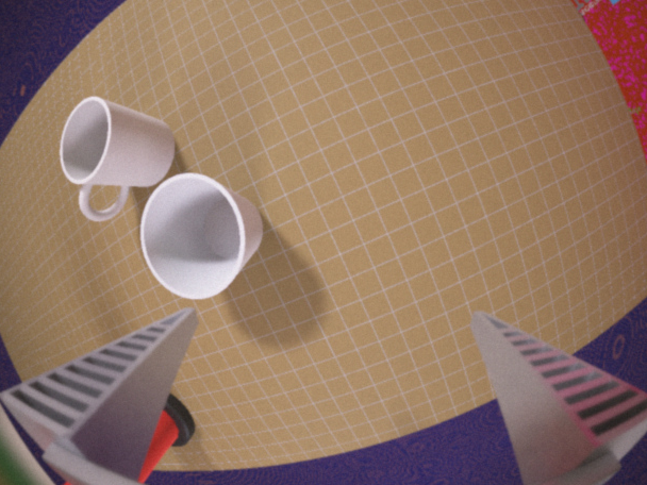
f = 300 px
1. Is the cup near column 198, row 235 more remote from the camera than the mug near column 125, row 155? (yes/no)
Yes
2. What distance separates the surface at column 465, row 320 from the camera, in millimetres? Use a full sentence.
Looking through the camera, the surface at column 465, row 320 is about 259 millimetres away.
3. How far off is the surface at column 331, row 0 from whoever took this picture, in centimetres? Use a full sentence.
The camera sees the surface at column 331, row 0 at a depth of 23.5 centimetres.
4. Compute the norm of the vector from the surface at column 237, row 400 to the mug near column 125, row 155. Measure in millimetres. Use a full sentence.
The vector from the surface at column 237, row 400 to the mug near column 125, row 155 has a length of 274 millimetres.
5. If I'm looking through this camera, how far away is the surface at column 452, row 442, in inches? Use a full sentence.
The surface at column 452, row 442 has a depth from the camera of 42.1 inches.
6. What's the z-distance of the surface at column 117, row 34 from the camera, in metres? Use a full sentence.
The surface at column 117, row 34 appears at a camera distance of 0.265 metres.
